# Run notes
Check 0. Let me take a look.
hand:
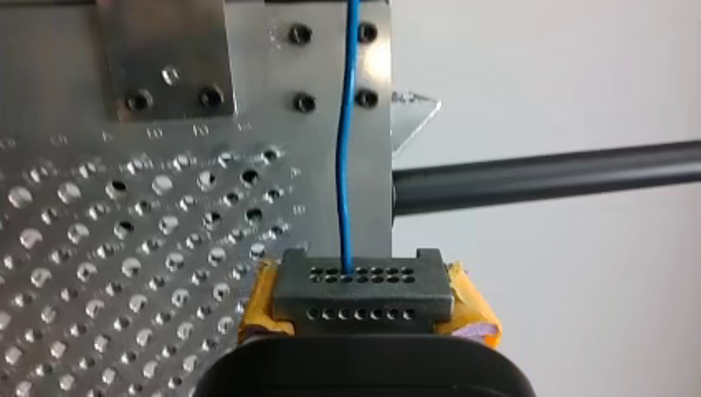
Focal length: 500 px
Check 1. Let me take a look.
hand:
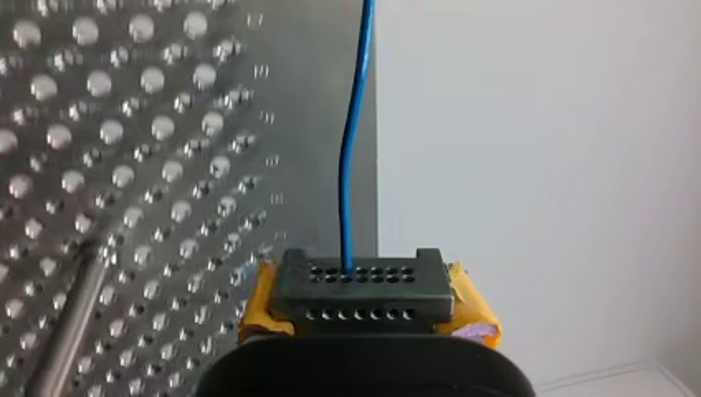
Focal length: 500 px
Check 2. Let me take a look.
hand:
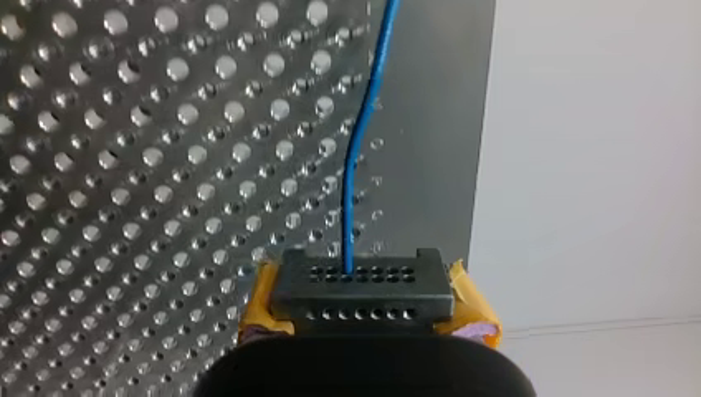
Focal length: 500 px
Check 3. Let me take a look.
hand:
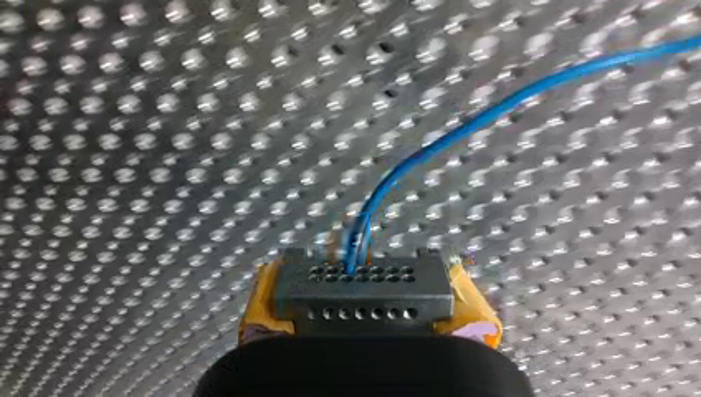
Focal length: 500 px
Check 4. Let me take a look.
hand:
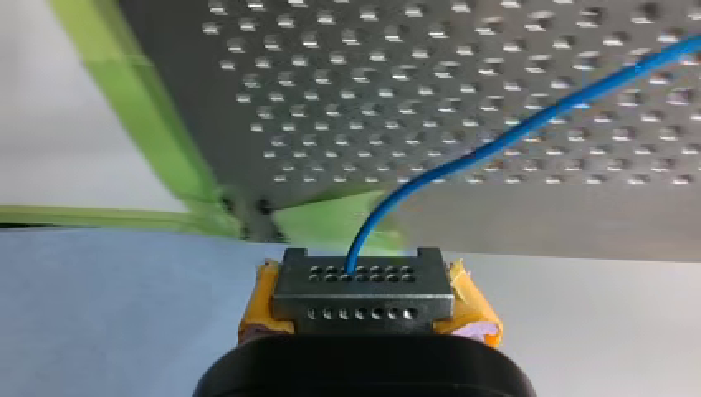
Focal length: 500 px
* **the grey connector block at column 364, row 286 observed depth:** 0.113 meters
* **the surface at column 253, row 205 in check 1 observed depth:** 0.232 meters
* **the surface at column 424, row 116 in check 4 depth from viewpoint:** 0.257 meters
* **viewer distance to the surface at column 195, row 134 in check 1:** 0.212 meters
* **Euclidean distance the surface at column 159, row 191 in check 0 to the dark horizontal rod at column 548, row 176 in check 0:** 0.228 meters
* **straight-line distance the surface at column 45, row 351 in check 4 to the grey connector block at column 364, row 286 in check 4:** 0.533 meters
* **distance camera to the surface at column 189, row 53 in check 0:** 0.215 meters
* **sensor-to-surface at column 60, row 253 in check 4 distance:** 0.450 meters
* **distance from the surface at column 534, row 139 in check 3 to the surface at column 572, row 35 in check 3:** 0.044 meters
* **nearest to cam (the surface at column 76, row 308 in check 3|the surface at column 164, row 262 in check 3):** The surface at column 164, row 262 in check 3
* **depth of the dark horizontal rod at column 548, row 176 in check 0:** 0.313 meters
